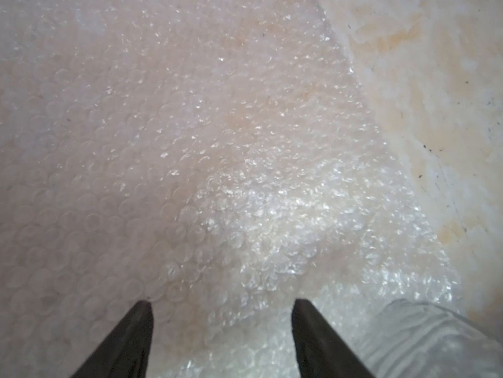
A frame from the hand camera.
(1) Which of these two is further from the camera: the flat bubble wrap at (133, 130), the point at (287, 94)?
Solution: point at (287, 94)
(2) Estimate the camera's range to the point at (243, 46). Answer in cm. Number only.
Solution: 15.9
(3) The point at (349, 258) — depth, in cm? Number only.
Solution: 16.4
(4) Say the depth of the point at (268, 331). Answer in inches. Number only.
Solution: 5.6
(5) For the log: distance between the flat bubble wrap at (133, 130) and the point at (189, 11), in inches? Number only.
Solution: 3.4
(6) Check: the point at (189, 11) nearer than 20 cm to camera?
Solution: Yes
